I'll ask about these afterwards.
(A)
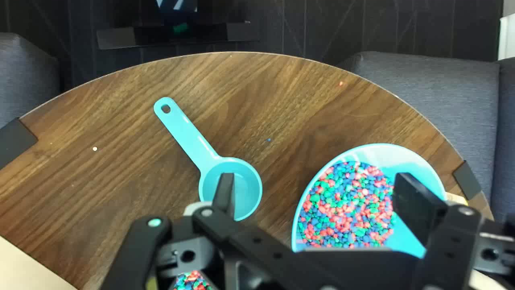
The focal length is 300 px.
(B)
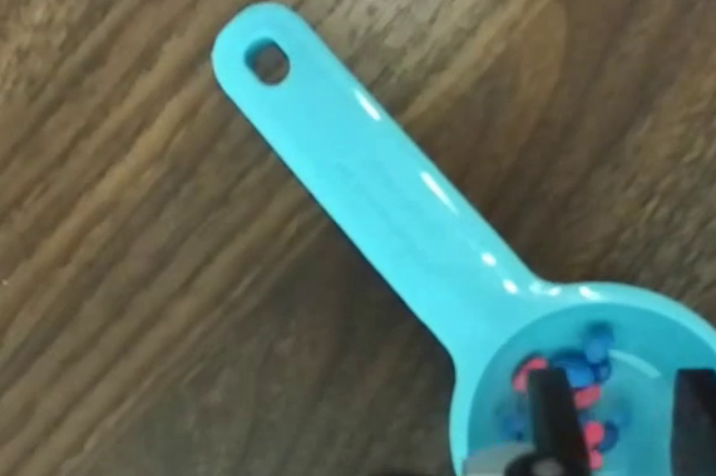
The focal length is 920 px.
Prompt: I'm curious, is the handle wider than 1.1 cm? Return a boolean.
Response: True

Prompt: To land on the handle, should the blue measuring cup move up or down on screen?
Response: Up

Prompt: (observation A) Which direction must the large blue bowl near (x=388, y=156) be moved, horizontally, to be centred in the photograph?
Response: Left

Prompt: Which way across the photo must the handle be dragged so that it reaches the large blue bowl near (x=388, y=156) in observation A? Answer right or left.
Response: Right

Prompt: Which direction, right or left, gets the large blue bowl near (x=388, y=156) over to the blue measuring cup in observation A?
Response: Left

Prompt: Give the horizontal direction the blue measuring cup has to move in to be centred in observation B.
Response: Left

